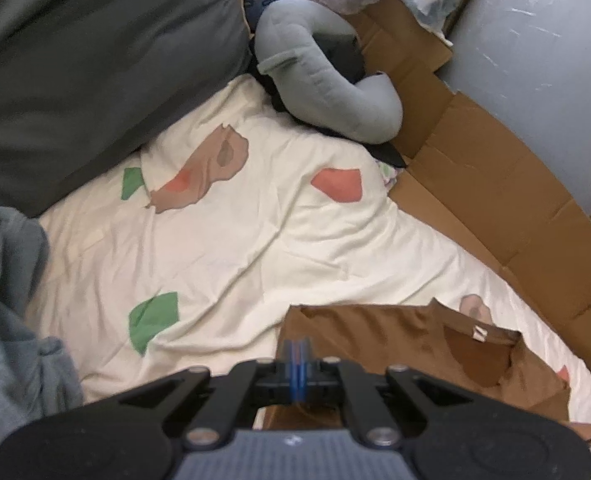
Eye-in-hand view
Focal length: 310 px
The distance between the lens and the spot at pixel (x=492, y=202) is 50cm.
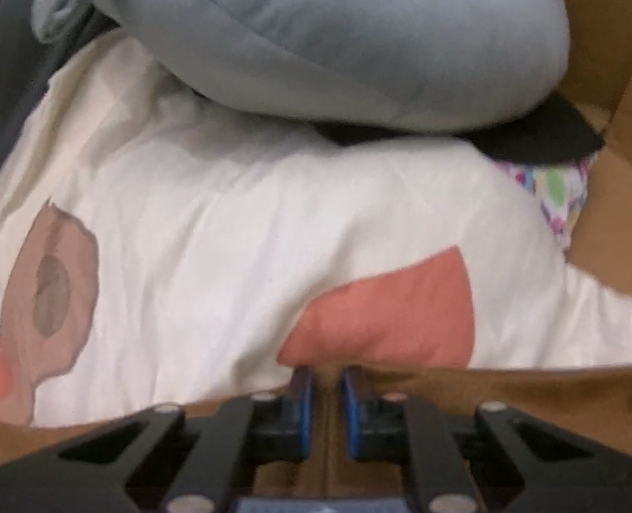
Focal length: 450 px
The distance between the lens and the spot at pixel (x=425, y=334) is 16cm.
